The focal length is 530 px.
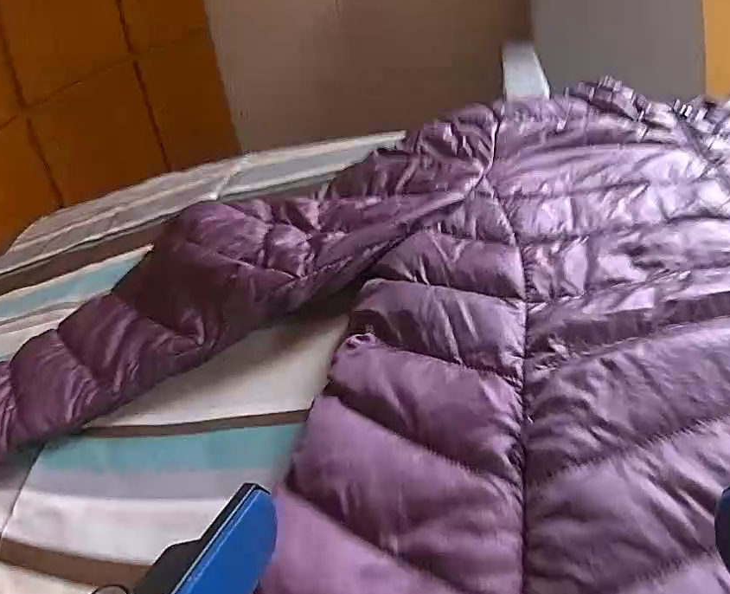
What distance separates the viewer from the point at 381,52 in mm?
1387

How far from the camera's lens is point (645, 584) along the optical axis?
115 millimetres

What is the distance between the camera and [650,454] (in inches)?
5.88

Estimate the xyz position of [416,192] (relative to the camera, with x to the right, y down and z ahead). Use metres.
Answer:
(0.032, -0.068, 0.346)

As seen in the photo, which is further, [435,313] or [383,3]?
[383,3]

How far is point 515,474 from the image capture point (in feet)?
0.539

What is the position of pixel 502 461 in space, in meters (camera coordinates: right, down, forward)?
(0.045, 0.055, 0.169)

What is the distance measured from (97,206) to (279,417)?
0.552 meters

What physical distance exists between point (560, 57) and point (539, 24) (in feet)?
0.272

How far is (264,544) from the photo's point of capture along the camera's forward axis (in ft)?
0.340

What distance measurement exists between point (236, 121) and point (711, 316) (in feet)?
5.449

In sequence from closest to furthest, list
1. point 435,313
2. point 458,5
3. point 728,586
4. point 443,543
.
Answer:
point 728,586 < point 443,543 < point 435,313 < point 458,5

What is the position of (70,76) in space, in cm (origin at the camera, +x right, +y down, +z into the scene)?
(-68.1, -48.4, 98.4)

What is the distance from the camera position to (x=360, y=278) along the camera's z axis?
299 millimetres

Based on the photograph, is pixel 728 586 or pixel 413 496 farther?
pixel 413 496

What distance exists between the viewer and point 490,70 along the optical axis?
1.329 meters

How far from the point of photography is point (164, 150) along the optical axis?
1329 millimetres

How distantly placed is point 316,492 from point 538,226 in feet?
0.627

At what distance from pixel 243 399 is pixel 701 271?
239 mm

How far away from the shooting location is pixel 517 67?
804 mm

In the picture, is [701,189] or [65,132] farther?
[65,132]

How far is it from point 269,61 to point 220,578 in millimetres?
1624

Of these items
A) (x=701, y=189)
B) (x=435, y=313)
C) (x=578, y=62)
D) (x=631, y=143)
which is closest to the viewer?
(x=435, y=313)
